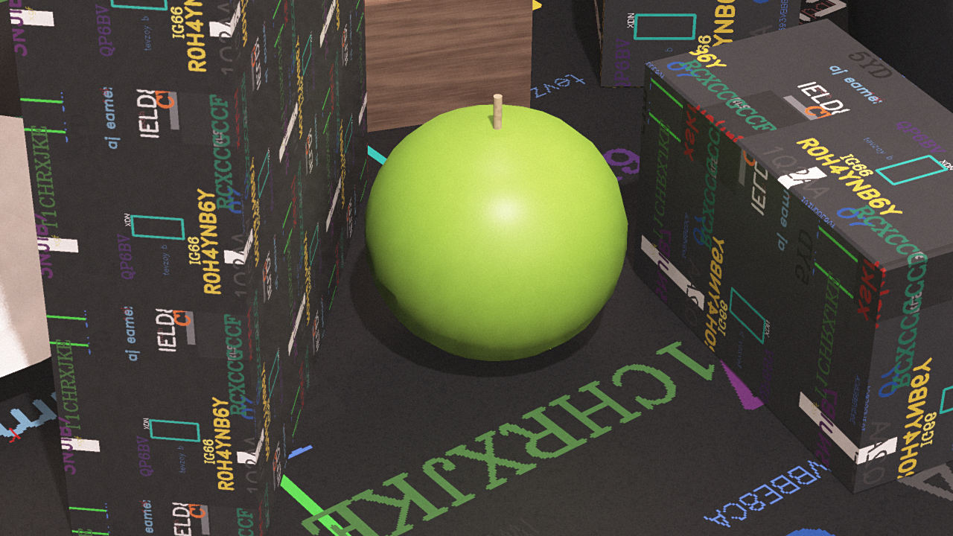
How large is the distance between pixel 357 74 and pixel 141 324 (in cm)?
17.2

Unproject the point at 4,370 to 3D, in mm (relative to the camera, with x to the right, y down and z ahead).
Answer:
(-132, 29, 637)

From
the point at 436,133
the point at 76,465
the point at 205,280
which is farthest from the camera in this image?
the point at 436,133

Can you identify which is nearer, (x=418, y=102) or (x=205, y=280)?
(x=205, y=280)

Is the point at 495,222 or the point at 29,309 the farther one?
the point at 29,309

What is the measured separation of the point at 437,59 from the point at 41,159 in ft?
0.833

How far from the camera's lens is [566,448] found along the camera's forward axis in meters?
0.636

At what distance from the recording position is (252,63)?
0.539 m

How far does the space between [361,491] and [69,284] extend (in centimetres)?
11.0

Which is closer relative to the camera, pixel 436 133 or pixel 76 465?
pixel 76 465

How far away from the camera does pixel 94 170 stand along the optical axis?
0.536 metres

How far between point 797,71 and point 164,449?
0.217 m

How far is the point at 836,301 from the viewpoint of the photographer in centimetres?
60.2

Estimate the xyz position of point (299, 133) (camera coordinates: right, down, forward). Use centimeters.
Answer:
(-4.7, -3.6, 61.1)

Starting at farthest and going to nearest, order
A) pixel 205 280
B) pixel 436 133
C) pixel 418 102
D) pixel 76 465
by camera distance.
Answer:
1. pixel 418 102
2. pixel 436 133
3. pixel 76 465
4. pixel 205 280

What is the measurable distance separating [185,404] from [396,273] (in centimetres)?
9.0

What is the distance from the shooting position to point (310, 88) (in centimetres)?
62.2

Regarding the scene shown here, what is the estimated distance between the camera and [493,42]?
2.532 ft

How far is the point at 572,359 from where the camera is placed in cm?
67.0

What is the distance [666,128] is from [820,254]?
80 mm

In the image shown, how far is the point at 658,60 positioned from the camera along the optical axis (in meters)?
0.667

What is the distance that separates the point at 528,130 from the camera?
643mm

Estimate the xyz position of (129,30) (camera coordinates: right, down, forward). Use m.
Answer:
(-0.078, -0.054, 0.513)
